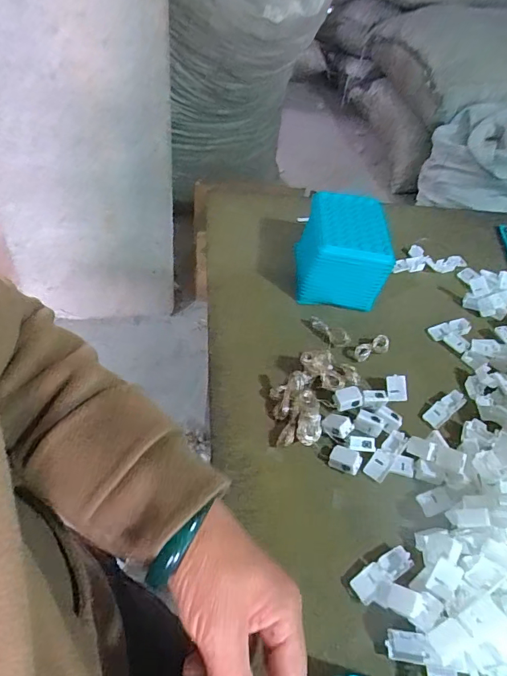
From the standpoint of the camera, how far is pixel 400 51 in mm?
1895

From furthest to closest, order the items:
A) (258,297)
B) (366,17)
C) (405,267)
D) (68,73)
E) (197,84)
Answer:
(366,17)
(197,84)
(68,73)
(405,267)
(258,297)

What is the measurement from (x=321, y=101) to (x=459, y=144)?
1.065 m

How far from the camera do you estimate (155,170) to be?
3.386 feet

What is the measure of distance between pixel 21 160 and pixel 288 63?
0.791 m

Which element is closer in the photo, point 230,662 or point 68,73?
point 230,662

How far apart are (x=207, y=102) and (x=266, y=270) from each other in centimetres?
88.2

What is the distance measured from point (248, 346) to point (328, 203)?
0.213 meters

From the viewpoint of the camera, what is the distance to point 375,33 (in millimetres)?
1972

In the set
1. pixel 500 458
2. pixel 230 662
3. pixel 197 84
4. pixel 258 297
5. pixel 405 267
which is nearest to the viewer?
pixel 230 662

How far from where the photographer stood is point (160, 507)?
0.249 meters

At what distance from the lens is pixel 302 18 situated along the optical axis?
3.367 ft

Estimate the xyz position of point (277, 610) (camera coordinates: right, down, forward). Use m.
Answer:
(0.014, 0.153, 0.243)

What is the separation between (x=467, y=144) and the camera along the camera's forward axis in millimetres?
1668

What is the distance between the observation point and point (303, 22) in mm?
1051

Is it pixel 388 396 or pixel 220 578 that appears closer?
pixel 220 578

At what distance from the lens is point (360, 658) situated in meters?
0.310

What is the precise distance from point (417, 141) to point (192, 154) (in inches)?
42.57

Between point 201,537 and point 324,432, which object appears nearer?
point 201,537

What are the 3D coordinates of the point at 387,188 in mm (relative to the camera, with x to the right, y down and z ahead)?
(646, -724, 2097)

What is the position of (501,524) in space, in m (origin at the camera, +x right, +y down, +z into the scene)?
(0.191, 0.144, 0.335)

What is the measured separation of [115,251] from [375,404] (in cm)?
95.9

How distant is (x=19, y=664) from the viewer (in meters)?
0.166
